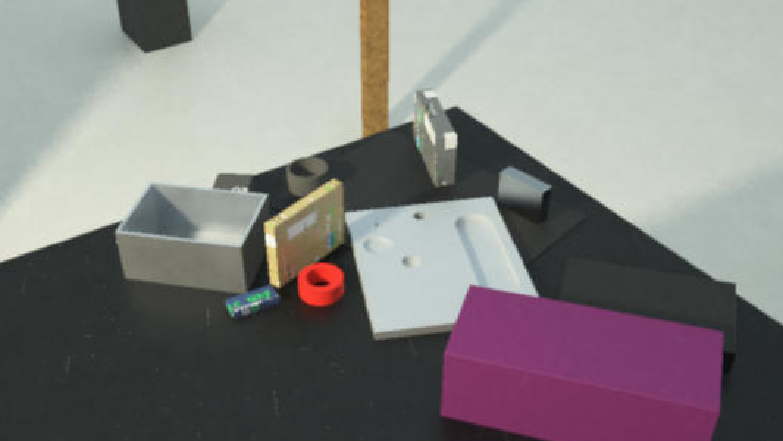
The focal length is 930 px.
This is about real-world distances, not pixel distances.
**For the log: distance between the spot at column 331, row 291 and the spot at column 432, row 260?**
121 mm.

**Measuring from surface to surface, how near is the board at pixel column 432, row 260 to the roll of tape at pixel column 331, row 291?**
20 mm.

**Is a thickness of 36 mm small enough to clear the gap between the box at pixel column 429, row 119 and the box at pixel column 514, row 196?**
Yes.

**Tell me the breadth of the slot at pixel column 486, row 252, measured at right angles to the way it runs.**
43 mm.

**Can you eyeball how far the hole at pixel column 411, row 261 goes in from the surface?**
7 mm.

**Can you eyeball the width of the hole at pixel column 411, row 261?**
21 mm.

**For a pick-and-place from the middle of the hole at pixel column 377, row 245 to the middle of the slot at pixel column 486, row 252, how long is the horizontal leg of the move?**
119 mm.

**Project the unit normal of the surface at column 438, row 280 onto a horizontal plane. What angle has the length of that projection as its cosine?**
90°.

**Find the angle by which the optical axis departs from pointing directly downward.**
54°.

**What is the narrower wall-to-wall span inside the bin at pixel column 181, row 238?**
91 mm.

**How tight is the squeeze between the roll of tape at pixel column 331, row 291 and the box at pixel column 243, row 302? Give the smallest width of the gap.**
23 mm.

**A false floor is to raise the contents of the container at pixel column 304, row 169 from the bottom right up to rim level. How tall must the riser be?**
21 mm.

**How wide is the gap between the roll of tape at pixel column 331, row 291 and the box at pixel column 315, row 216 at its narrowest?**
12 mm.

